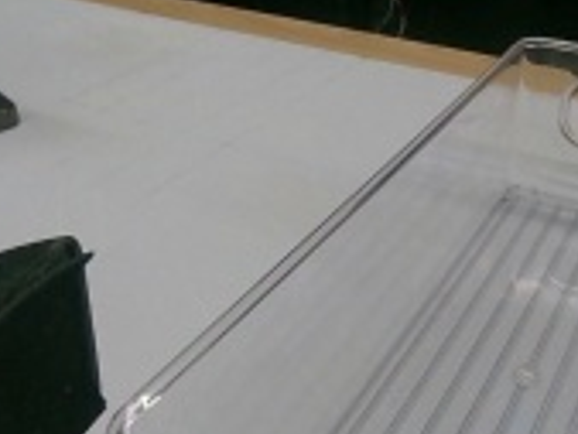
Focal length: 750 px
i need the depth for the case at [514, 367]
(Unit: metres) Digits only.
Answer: 0.247
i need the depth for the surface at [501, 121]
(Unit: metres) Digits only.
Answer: 0.305
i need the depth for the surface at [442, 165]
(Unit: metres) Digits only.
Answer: 0.258
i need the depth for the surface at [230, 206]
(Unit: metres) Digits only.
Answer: 0.351
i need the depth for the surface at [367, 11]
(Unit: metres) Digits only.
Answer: 2.088
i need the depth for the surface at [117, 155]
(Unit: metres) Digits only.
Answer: 0.401
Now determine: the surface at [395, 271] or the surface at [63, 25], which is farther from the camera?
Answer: surface at [63, 25]
